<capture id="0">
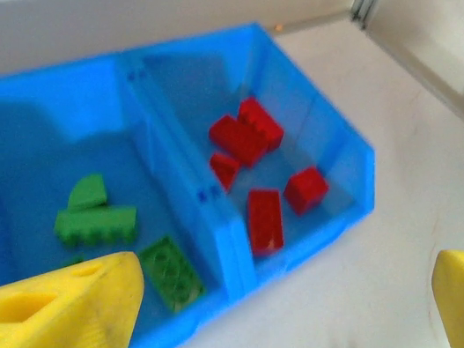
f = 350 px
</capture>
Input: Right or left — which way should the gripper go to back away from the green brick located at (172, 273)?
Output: right
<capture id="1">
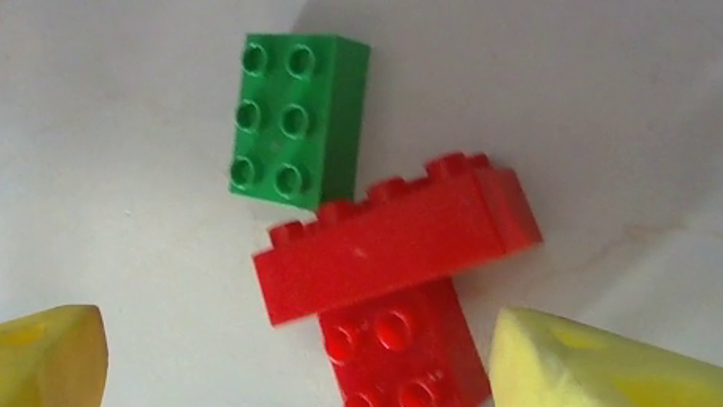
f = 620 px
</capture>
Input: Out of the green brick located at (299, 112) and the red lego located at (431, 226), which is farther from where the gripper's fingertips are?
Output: green brick
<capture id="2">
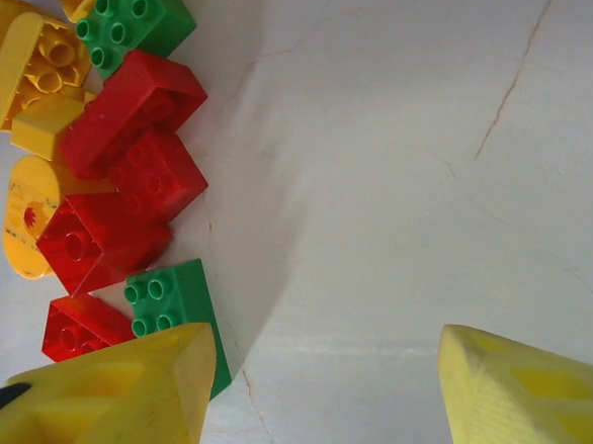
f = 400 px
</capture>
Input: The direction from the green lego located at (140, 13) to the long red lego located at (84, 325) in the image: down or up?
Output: down
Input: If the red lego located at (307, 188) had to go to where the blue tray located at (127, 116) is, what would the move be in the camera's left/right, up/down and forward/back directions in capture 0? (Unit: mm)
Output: left by 187, up by 75 and back by 1
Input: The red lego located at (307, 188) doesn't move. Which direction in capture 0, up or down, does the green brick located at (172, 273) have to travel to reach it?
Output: up
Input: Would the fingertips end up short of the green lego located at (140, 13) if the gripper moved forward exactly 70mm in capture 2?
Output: yes
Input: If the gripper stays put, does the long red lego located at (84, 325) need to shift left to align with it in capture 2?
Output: no
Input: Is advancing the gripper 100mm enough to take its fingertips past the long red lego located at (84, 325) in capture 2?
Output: yes
